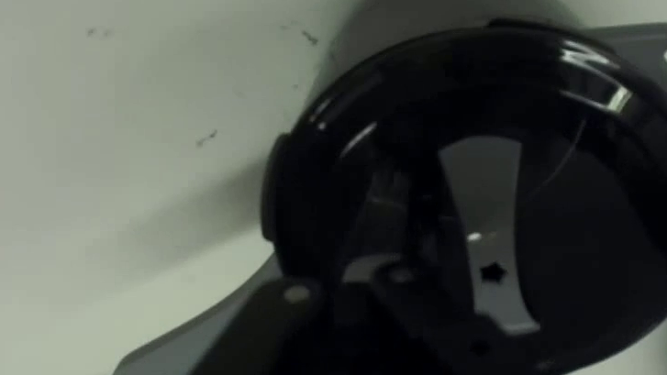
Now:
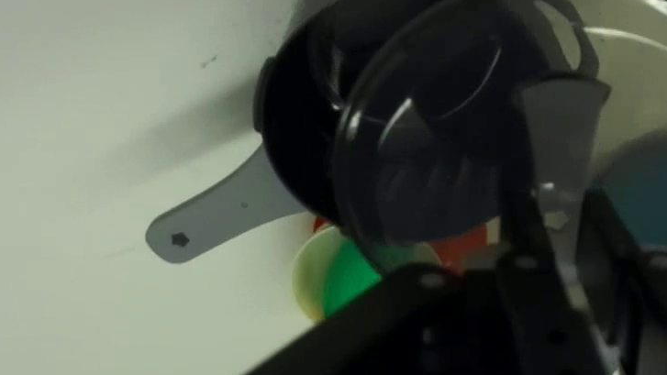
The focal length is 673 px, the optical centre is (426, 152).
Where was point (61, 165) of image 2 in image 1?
[20, 270]
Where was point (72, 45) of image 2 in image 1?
[34, 119]
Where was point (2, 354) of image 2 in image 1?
out of view
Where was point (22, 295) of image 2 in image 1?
out of view
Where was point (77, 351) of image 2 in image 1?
out of view
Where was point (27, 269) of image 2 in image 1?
out of view
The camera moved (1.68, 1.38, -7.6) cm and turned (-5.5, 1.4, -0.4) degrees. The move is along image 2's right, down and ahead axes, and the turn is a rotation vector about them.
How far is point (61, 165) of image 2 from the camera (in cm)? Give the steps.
Match in image 1: (20, 270)
Lens distortion: small
Corrected for the turn = (20, 270) rotated by (5.5, -1.4, 0.4) degrees = (2, 203)
Disparity in x = 2 - 61 = -59 px
Pixels from centre = 2 - 426 = -424 px
Depth = (focal length * move right - pixels from centre * move ahead) / disparity = (673 * 1.68 - (-424) * (-7.6)) / (-59) = (1130.64 - 3222.4) / (-59) = -2091.76 / (-59) = 35.5 cm
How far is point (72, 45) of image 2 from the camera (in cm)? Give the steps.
Match in image 1: (34, 119)
Lens distortion: small
Corrected for the turn = (34, 119) rotated by (5.5, -1.4, 0.4) degrees = (8, 50)
Disparity in x = 8 - 72 = -64 px
Pixels from centre = 8 - 426 = -418 px
Depth = (focal length * move right - pixels from centre * move ahead) / disparity = (673 * 1.68 - (-418) * (-7.6)) / (-64) = (1130.64 - 3176.8) / (-64) = -2046.16 / (-64) = 32.0 cm
